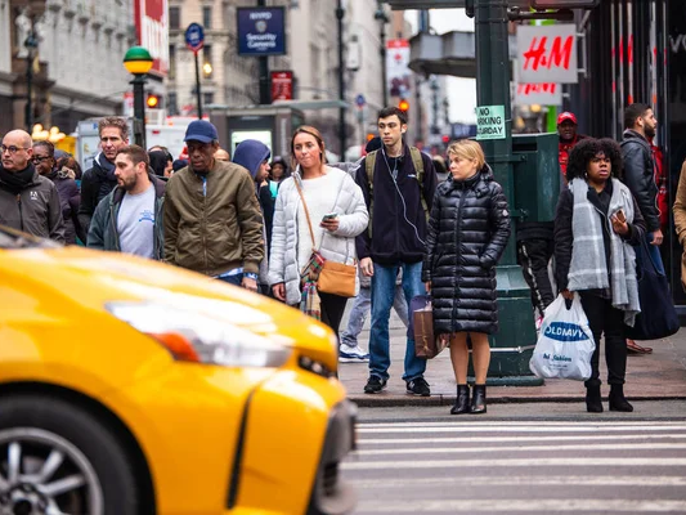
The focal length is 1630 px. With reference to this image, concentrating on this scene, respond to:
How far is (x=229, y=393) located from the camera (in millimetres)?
5460

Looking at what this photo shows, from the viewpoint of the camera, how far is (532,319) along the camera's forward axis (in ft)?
39.3

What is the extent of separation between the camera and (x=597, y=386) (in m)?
10.6

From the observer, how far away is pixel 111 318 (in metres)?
5.51

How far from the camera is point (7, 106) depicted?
216ft

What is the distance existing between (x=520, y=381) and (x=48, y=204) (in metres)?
3.61

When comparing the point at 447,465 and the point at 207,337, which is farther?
the point at 447,465

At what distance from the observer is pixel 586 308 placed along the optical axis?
10.7 metres

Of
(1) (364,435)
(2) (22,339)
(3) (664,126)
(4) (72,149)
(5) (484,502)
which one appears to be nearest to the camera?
(2) (22,339)

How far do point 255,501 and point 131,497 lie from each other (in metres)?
0.41

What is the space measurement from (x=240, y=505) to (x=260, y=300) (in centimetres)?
97

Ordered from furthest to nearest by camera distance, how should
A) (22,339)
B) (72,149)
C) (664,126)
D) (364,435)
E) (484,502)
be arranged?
1. (72,149)
2. (664,126)
3. (364,435)
4. (484,502)
5. (22,339)

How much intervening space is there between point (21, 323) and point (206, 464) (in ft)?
2.58

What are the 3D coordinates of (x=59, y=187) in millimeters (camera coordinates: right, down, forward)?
(-2351, -582, 13515)

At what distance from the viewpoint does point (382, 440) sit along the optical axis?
30.6 feet

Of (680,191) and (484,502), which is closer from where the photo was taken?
(484,502)

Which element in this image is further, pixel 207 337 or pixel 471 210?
pixel 471 210

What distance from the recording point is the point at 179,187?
10004 mm

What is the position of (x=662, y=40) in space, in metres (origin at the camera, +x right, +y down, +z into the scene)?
(3.36, -2.28, 17.17)

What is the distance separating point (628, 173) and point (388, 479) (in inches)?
233

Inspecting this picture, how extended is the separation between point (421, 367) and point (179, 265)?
87.4 inches

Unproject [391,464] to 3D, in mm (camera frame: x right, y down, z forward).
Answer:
(253, 1069, 8431)

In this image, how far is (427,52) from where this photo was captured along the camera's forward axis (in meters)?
26.7
